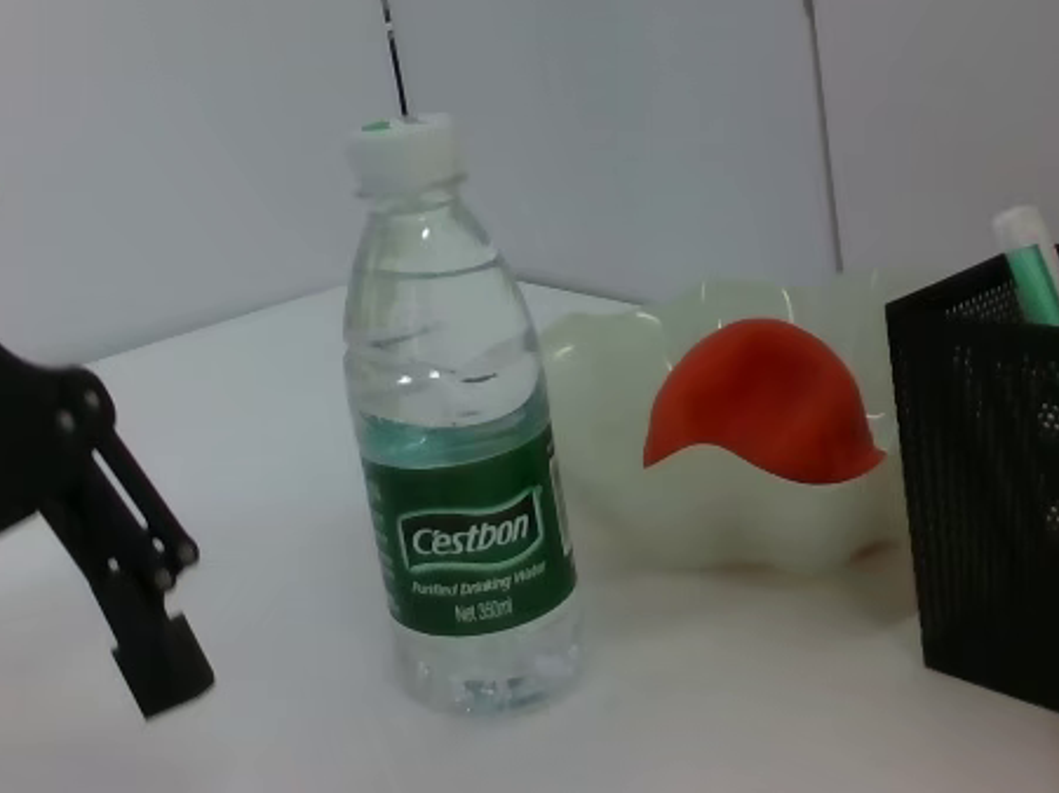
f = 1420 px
**Question:** Suppose the photo fades out column by column, beginning on the left. Is the orange at (757, 402) gone before the middle of the picture?
**Answer:** No

**Question:** If a robot sorting these two by position mixed up its rule and ordered them left-to-right instead of right-to-left, which comes first, the orange at (757, 402) or the bottle at (456, 463)?
**Answer:** The bottle

